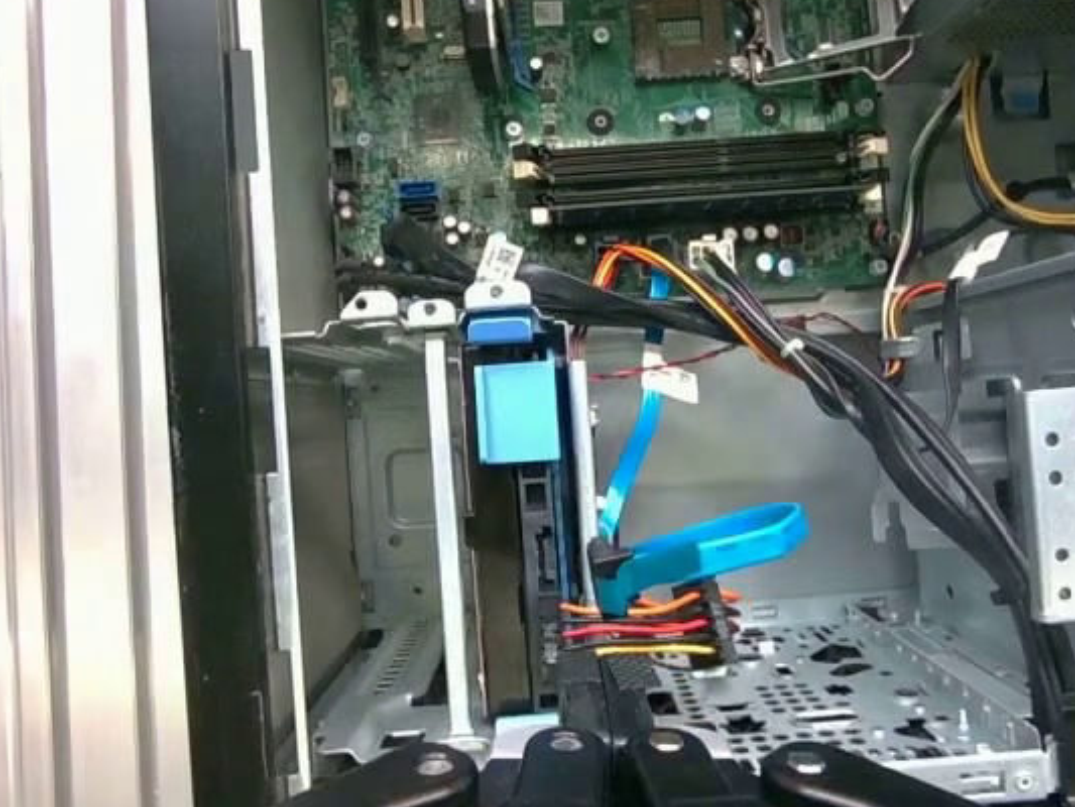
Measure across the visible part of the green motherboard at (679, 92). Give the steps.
Actual size ≈ 24.5 cm
Edges: (329, 92), (876, 92)
Size in pixels = 876 − 329 = 547 px
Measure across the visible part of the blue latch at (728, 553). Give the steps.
Actual size ≈ 6.0 cm
Edges: (595, 579), (803, 539)
Size in pixels = √((803 − 595)² + (579 − 539)²) = 212 px
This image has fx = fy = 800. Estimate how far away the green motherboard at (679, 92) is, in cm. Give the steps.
Distance = focal length × actual size / size in pixels = 800 × 24.5 / 547 = 35.8 cm
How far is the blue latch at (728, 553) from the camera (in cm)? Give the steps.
Distance = focal length × actual size / size in pixels = 800 × 6.0 / 212 = 22.6 cm
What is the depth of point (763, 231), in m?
0.347
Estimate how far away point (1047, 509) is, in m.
0.208
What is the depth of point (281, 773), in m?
0.200
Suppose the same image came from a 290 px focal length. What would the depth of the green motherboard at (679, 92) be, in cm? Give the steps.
Distance = focal length × actual size / size in pixels = 290 × 24.5 / 547 = 13.0 cm
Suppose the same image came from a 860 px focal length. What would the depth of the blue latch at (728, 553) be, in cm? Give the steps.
Distance = focal length × actual size / size in pixels = 860 × 6.0 / 212 = 24.3 cm
